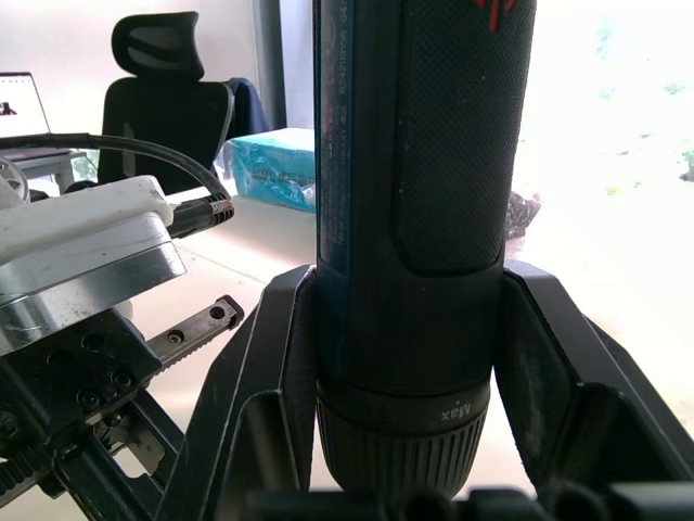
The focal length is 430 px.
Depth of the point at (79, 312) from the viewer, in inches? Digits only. 3.5
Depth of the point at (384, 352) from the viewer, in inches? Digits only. 3.0
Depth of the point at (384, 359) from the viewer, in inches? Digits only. 3.0
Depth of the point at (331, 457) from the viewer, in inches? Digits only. 3.8
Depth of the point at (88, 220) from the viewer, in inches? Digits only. 3.5
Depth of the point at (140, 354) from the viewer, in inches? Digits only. 4.9
